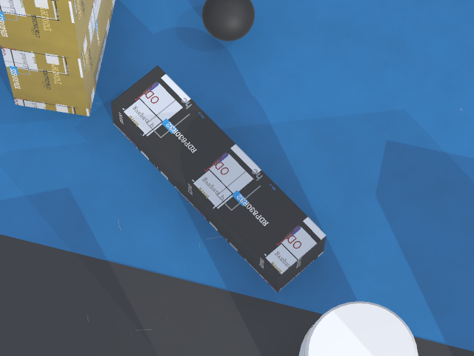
What's the camera depth reading for pixel (390,12) (cm)?
122.8cm
In this picture, how far from the camera is the box located at (218,179) (cm)?
113.2cm
What distance separates the ball located at (228,18) from the camera (cm)?
118.3cm
What's the depth to pixel (143,133) (cm)?
114.4cm
Looking at this photo, what's the depth of pixel (270,354) (cm)?
112.0cm
